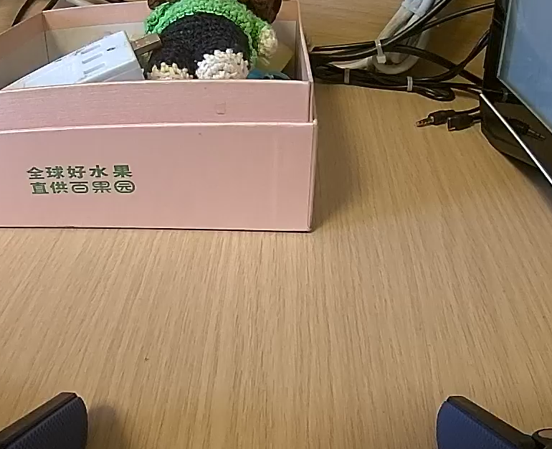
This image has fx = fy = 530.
measured depth of point 443,230 - 25.0 cm
point 229,337 depth from viewpoint - 19.3 cm
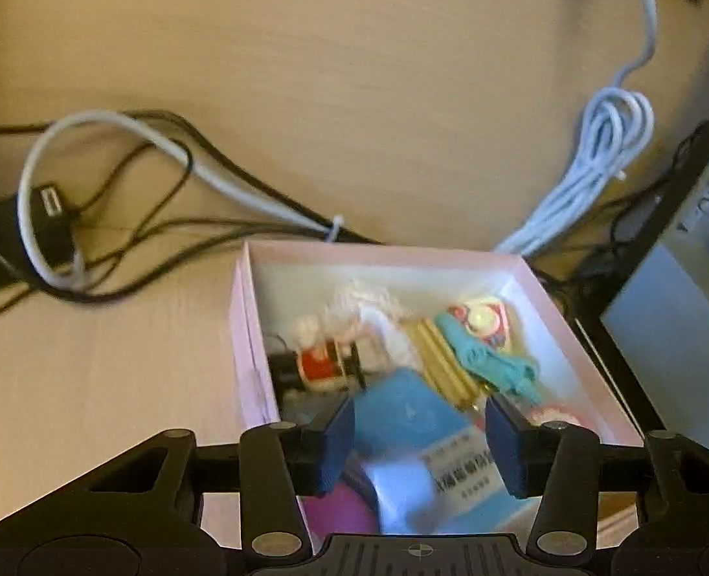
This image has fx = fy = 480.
measured depth of point 369,325 - 27.7 cm
point 400,84 depth from viewpoint - 30.2 cm
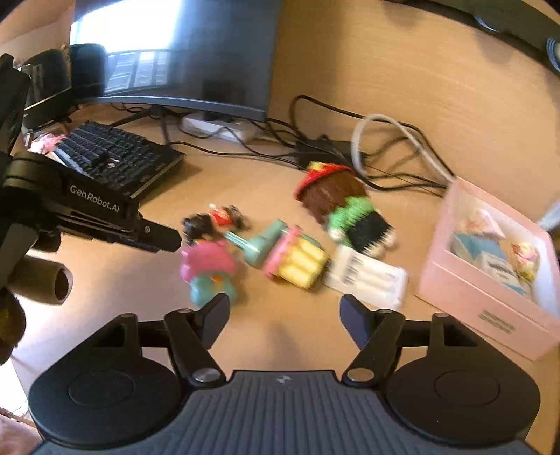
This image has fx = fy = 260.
measured depth of point 466,89 - 27.8 cm
point 362,57 depth from viewpoint - 32.9 cm
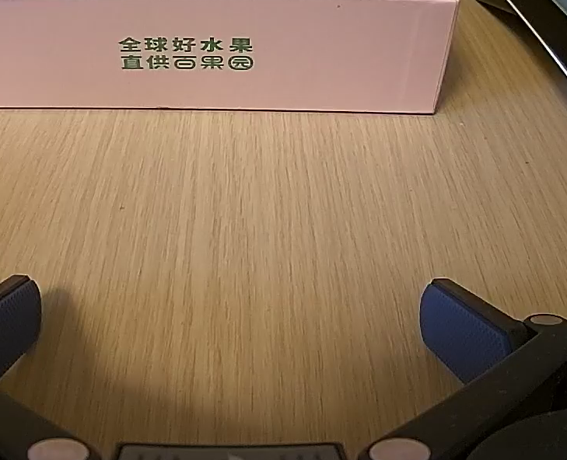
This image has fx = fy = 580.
measured depth of point 169,31 - 19.3 cm
point 509,404 depth from viewpoint - 7.0 cm
